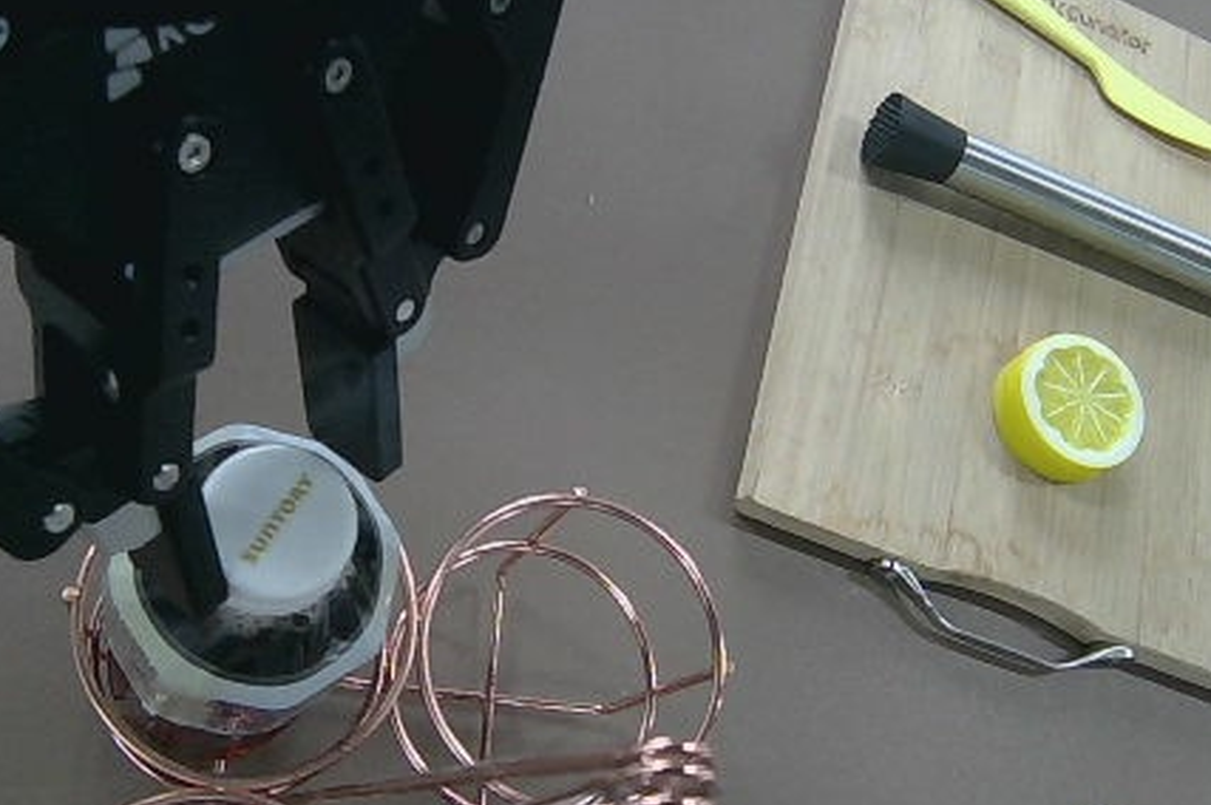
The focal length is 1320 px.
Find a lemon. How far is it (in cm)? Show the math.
Location: (1067, 392)
Opposite edges: (1036, 343), (1100, 472)
Size in pixels = sqrt((1100 - 1036)**2 + (472 - 343)**2) = 144 px
True size ~ 5.8 cm
Distance from the camera = focal length * true size / size in pixels = 1320 * 5.8 / 144 = 53.2 cm
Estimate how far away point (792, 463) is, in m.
0.518
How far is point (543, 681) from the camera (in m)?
0.475
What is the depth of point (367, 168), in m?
0.217
